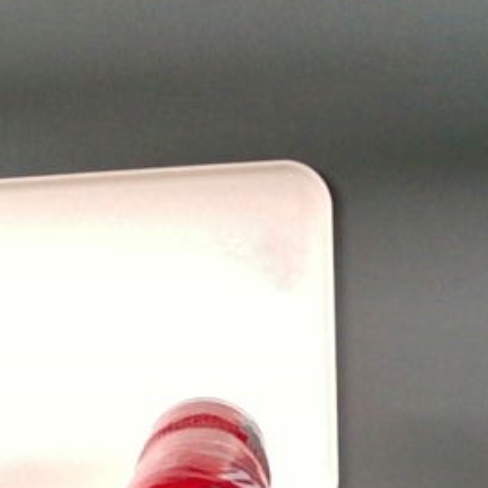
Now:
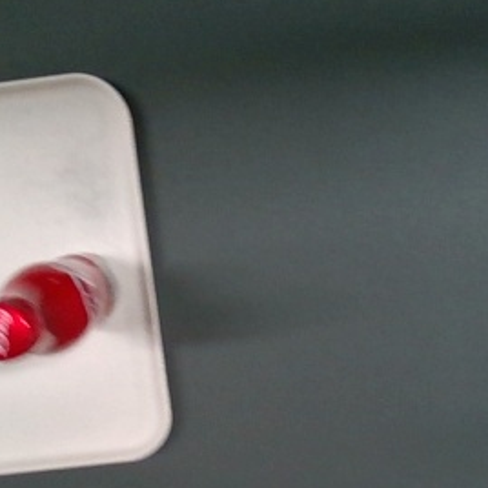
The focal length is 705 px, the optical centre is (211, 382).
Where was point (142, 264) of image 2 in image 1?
[328, 333]
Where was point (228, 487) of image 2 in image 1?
out of view
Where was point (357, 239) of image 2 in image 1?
out of view
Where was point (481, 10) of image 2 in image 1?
out of view
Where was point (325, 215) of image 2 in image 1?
out of view
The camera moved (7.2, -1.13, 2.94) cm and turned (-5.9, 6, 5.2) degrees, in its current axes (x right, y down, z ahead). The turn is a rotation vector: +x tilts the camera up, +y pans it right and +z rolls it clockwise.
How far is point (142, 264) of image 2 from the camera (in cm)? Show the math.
In image 1: (328, 333)
Lens distortion: small
Without the rotation = (328, 333) rotated by (5.9, -6, -5.2) degrees = (246, 253)
Parallax in x = 246 − 142 = 104 px
Pixels from centre = 246 − 211 = 35 px
Depth = (focal length × move right − pixels from centre × move ahead) ÷ parallax = (705 × 7.2 − 35 × 2.94) ÷ 104 = (5076 − 102.9) ÷ 104 = 4973.1 ÷ 104 = 47.8 cm
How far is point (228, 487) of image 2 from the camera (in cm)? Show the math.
In image 1: out of view, so can't triangulate
Depth by eye ≈ 52.9 cm
